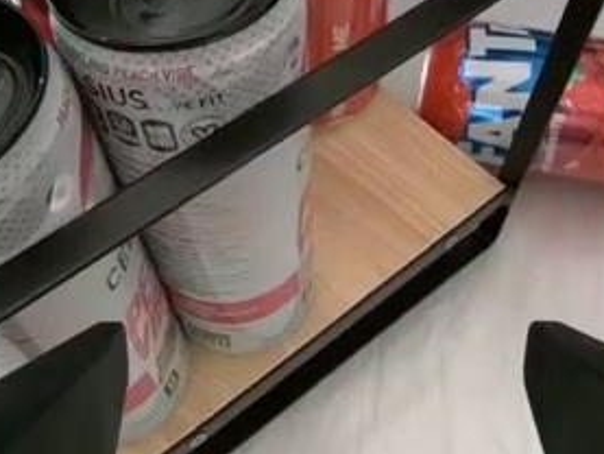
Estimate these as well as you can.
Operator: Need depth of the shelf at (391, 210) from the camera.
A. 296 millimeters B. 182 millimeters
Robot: A. 296 millimeters
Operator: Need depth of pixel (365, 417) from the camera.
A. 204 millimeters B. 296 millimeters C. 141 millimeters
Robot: B. 296 millimeters
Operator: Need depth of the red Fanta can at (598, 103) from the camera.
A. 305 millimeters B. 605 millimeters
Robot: A. 305 millimeters
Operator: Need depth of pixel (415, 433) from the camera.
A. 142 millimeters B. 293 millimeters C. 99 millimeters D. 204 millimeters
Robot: B. 293 millimeters
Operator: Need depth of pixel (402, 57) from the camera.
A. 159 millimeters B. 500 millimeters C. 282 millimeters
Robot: A. 159 millimeters
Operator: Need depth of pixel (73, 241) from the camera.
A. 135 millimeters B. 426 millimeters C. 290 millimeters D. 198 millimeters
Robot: A. 135 millimeters
